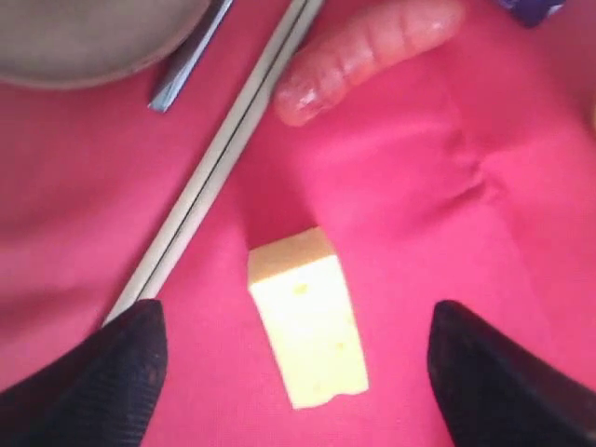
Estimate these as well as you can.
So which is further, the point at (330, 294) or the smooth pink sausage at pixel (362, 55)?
The smooth pink sausage at pixel (362, 55), it's more distant.
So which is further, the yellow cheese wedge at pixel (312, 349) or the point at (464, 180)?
The point at (464, 180), it's more distant.
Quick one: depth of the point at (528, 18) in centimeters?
21.5 cm.
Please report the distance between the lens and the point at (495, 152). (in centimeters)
20.5 cm, roughly.
